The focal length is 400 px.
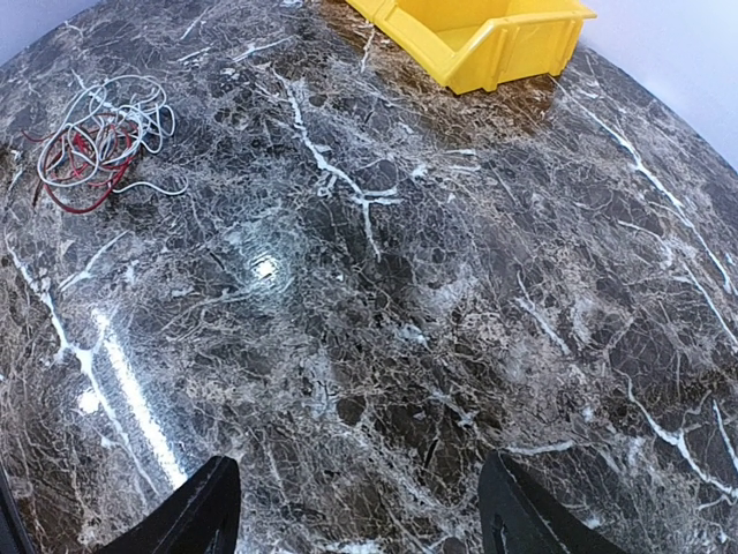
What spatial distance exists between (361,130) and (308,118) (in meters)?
0.046

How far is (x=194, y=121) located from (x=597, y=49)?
487mm

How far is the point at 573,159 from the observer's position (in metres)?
0.281

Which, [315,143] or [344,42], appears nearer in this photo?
[315,143]

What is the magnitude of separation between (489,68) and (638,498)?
334mm

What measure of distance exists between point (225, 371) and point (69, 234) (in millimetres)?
186

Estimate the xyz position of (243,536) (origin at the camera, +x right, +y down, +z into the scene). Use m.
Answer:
(-0.061, 0.137, 0.174)

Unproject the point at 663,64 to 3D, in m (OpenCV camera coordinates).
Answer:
(0.362, -0.253, 0.323)

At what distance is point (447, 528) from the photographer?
0.573ft

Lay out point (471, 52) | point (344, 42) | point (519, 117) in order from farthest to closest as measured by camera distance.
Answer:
point (344, 42), point (519, 117), point (471, 52)

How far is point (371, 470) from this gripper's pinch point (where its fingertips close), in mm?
108

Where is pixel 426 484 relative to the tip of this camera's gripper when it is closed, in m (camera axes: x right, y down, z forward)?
(0.035, 0.056, 0.092)

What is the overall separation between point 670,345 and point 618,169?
0.155 meters

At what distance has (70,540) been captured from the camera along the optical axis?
16.3 centimetres

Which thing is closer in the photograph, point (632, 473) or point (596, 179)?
point (632, 473)

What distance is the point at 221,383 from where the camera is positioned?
0.692 ft

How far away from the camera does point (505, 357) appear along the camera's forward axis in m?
0.215

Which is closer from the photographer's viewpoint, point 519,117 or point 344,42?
point 519,117

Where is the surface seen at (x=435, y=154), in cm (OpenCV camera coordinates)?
(5.7, -9.2, 28.2)

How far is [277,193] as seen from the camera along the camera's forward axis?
26.8 cm

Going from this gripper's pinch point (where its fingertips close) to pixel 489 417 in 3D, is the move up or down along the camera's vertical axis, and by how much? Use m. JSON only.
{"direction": "down", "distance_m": 0.025}

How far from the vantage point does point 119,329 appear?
0.225 metres

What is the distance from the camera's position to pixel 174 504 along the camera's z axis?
0.067 metres

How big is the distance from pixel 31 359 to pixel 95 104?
0.918ft

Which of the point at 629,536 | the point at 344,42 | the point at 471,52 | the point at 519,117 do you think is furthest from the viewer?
the point at 344,42

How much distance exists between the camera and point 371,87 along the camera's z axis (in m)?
0.319

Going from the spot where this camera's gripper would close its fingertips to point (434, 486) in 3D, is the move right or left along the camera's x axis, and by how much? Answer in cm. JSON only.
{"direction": "right", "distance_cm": 3.9}
